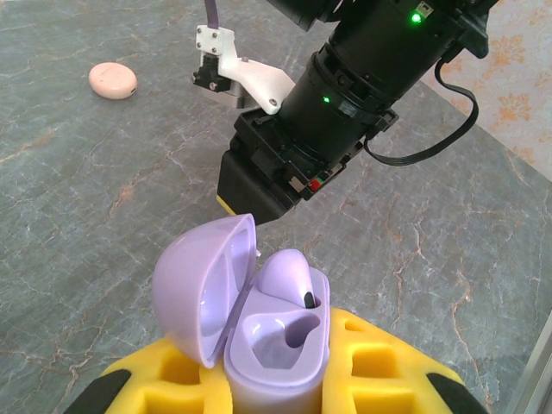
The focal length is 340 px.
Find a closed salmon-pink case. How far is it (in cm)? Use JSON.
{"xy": [113, 80], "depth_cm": 37.1}
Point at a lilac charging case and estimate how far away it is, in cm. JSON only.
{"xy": [276, 345], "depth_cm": 7.1}
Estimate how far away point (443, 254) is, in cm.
38.1
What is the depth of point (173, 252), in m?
0.070
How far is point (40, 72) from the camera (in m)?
0.374
